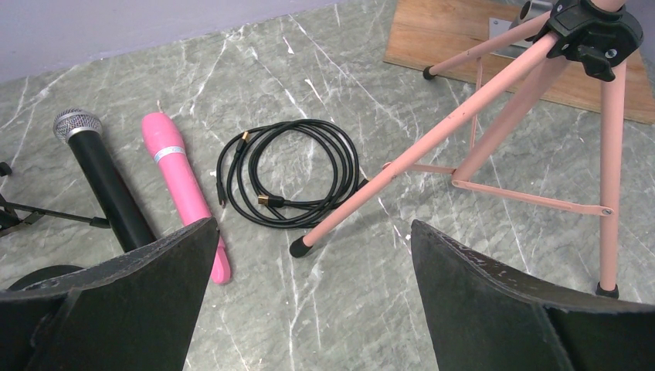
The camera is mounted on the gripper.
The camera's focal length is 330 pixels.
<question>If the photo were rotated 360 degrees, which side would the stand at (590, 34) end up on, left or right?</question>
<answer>right</answer>
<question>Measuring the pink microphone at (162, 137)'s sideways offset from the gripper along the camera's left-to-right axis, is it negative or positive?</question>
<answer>negative</answer>
